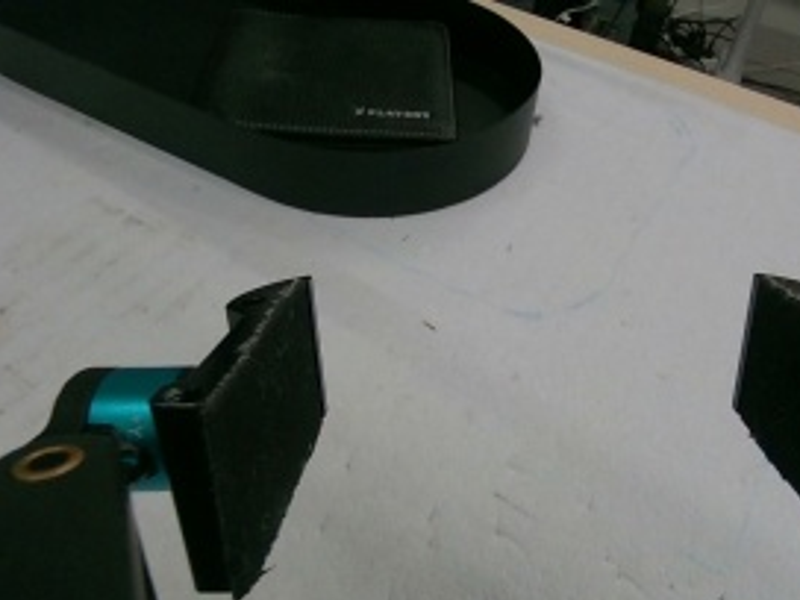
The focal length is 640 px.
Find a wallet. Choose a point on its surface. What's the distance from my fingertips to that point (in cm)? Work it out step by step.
Where the fingertips would meet: pixel (529, 389), depth ≈ 11.2 cm
Wallet: pixel (336, 75), depth ≈ 28.7 cm
Forward = object depth − fingertip depth = 28.7 − 11.2 = 17.5 cm
Right of the fingertips ≈ -7.3 cm
Down from the fingertips ≈ -13.2 cm
Straight-line distance = √(forward² + right² + down²) = √(17.5² + (-7.3)² + (-13.2)²) = 23.1 cm
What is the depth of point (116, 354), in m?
0.197
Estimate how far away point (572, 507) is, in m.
0.178
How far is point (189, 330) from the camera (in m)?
0.205
